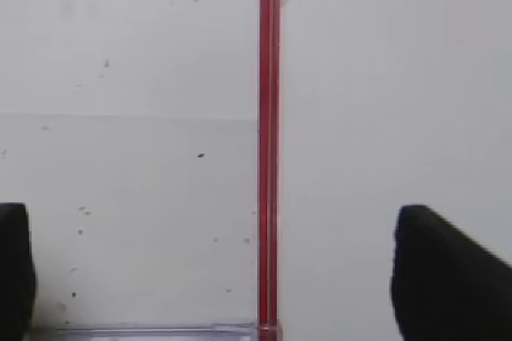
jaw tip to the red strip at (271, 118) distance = 19.3 cm
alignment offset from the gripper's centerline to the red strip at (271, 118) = right by 3.1 cm; down by 5.5 cm
